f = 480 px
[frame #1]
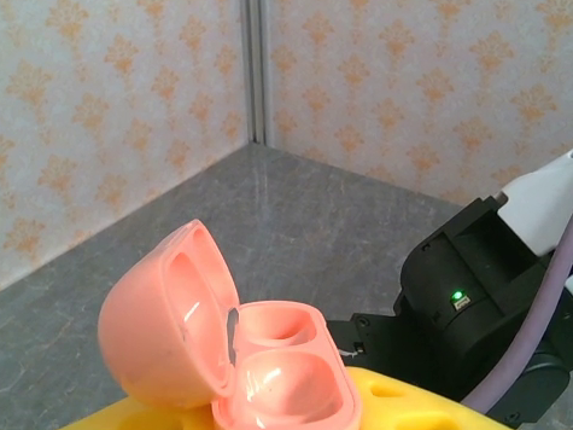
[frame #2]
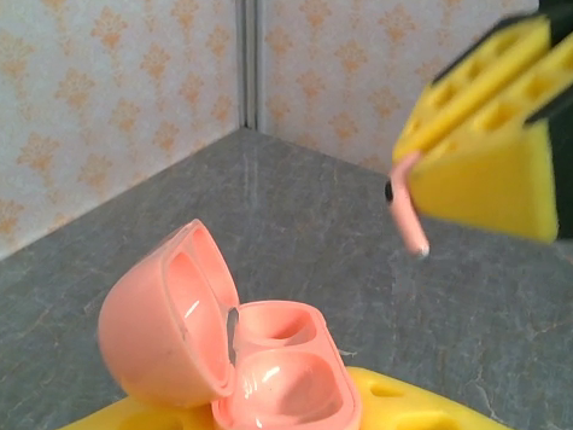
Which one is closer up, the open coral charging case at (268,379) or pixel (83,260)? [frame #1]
The open coral charging case at (268,379)
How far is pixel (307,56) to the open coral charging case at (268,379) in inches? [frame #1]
32.3 inches
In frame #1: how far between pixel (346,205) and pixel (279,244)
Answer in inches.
5.6 inches
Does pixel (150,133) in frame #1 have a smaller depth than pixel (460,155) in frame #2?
No
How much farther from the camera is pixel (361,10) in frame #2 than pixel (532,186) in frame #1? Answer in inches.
20.1 inches
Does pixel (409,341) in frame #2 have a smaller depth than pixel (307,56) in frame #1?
Yes
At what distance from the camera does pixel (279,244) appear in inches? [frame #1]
26.0 inches
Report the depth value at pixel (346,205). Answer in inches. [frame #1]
29.2 inches
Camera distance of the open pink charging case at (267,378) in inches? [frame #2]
2.7 inches
